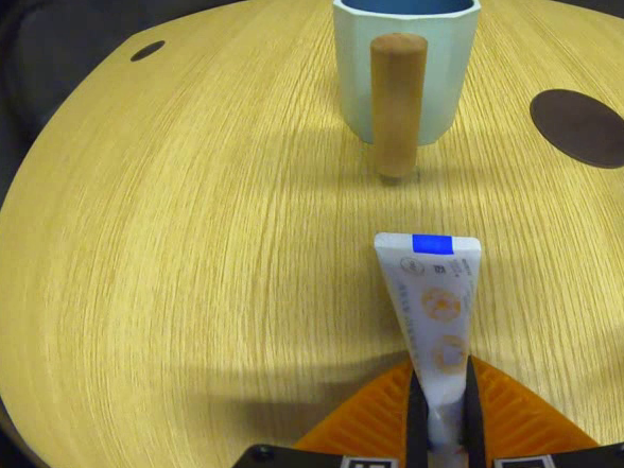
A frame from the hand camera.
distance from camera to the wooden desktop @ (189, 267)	18.5 centimeters.
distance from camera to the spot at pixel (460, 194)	16.9 centimeters.
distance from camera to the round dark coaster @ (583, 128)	17.1 centimeters.
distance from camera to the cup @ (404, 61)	10.6 centimeters.
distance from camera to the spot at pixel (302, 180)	19.6 centimeters.
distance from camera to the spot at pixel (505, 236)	15.1 centimeters.
